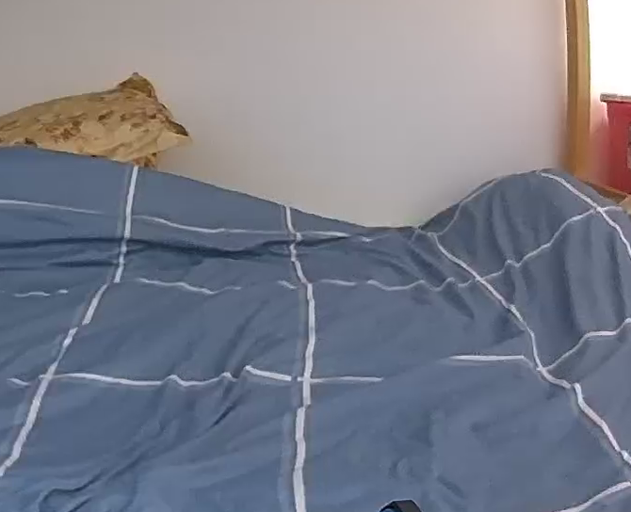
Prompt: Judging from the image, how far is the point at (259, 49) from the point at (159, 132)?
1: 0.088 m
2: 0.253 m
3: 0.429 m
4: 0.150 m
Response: 3

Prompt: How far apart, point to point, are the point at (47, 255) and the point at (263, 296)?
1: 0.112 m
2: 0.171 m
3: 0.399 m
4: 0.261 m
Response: 3

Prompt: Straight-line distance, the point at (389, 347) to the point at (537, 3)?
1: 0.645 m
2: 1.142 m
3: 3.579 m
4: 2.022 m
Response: 2

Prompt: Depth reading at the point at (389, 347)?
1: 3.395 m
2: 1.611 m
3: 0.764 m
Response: 3

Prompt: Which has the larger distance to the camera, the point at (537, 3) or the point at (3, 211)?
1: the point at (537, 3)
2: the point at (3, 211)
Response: 1

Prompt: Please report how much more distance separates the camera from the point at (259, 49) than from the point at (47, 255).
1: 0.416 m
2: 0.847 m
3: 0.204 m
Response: 1

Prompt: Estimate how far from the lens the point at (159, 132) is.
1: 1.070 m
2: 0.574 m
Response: 1

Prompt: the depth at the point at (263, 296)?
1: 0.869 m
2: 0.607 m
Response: 1

